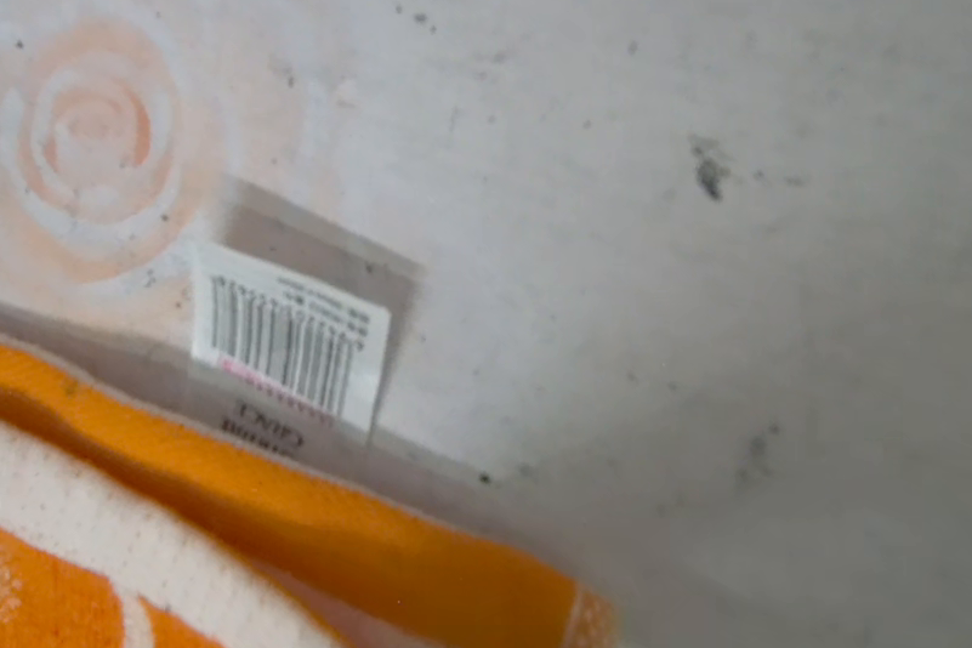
**What's the camera's distance to the barcode tag at [289, 331]? No need to be exact.**
11 centimeters.

